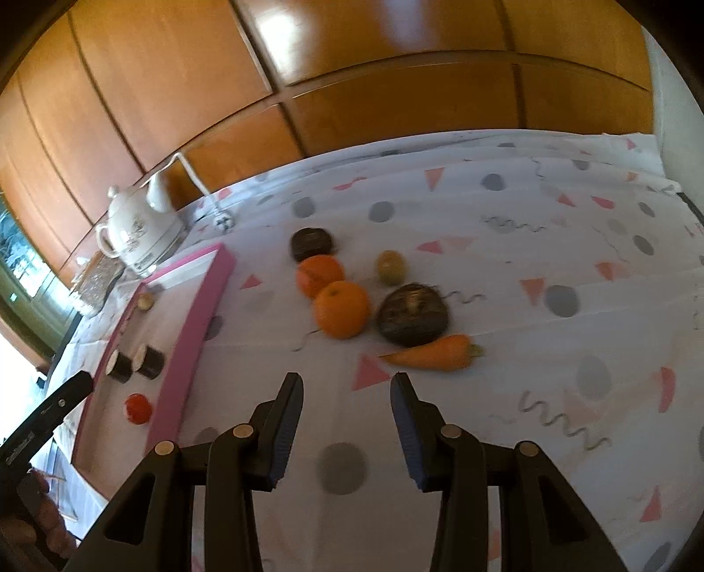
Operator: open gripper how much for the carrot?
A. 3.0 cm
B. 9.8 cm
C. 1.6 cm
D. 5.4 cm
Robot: C. 1.6 cm
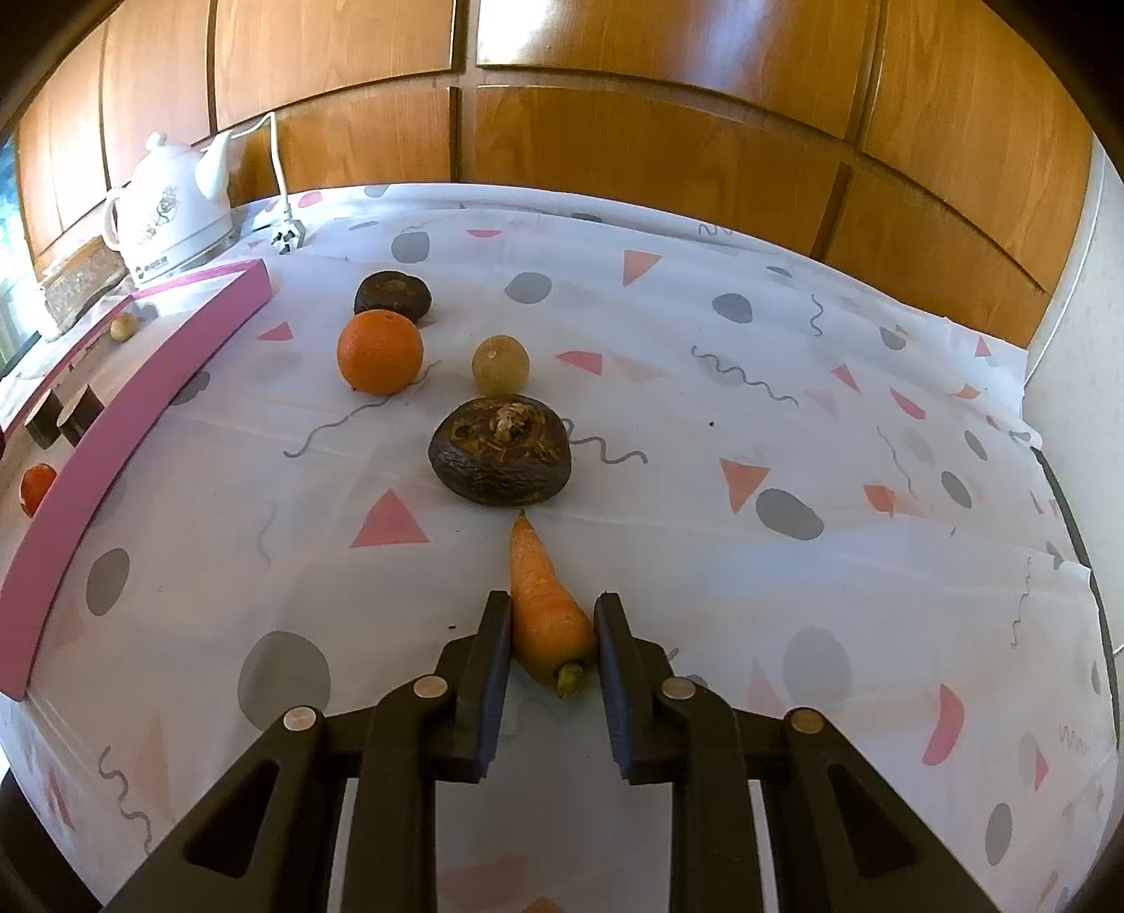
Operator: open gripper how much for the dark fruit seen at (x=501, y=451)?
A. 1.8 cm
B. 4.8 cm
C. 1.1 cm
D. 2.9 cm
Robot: B. 4.8 cm
